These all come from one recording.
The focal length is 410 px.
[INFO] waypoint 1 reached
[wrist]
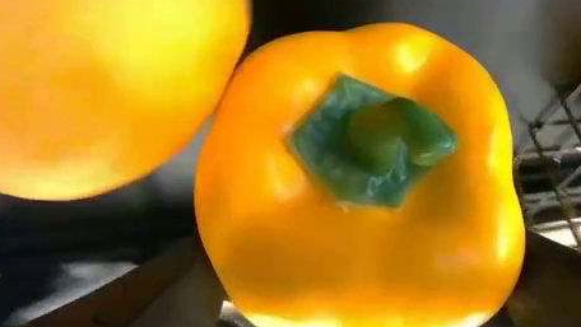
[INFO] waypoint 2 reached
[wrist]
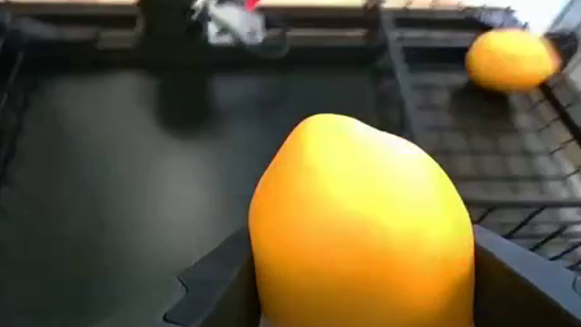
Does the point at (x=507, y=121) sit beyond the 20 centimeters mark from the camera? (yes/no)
yes
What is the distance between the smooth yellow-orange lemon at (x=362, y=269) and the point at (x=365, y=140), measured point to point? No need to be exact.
3 centimeters
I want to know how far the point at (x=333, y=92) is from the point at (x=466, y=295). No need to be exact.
35 centimeters
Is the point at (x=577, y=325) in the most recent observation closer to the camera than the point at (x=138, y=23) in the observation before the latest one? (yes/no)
yes
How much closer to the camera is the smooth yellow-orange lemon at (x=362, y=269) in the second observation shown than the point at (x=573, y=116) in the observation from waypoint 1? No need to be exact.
11 centimeters
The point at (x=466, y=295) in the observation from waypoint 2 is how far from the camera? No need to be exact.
8 centimeters
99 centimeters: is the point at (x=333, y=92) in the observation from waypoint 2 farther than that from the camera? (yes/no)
no
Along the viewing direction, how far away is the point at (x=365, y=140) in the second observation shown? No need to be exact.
9 centimeters
